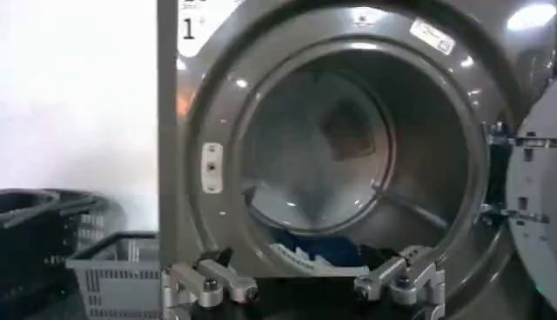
1. Range to point (122, 127)?
0.448 metres
2. distance from camera to point (34, 69)?
0.427 metres
3. What's the range from the camera to point (77, 95)?
0.435 metres
4. How far apart are point (74, 55) and point (34, 69) in real space, point to point?
0.062 metres
5. Please estimate how far point (77, 95) lies from point (130, 139).
0.100 metres
